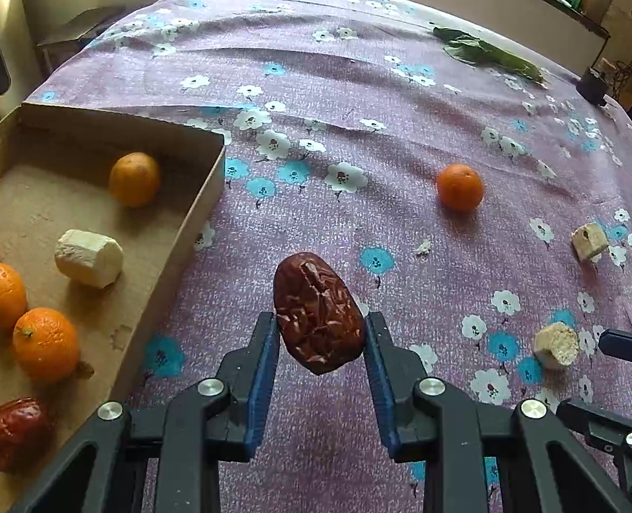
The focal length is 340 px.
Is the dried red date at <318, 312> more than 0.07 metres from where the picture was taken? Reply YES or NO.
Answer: YES.
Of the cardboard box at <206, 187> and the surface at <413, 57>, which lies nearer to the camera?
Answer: The cardboard box at <206, 187>.
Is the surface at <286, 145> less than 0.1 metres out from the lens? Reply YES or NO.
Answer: NO.
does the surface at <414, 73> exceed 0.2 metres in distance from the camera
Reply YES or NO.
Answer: YES.
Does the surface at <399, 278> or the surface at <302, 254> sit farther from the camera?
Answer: The surface at <399, 278>.
